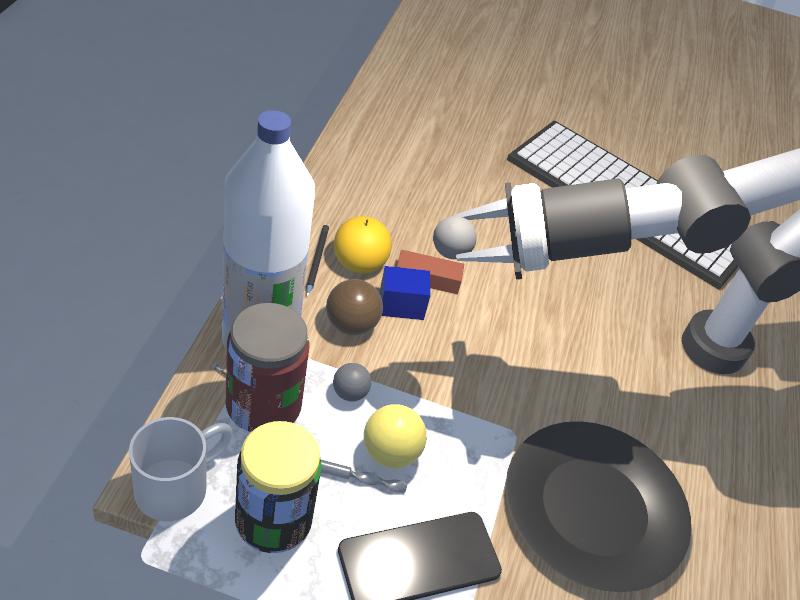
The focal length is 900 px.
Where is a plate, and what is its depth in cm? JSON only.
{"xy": [598, 506], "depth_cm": 96.4}
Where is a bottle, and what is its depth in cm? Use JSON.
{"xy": [266, 223], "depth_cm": 86.0}
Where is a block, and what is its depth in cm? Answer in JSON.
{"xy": [405, 292], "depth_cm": 107.1}
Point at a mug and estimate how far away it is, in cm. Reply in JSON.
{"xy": [171, 458], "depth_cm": 92.0}
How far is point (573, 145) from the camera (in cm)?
137.2
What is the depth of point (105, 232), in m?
2.250
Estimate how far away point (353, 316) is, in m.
1.029
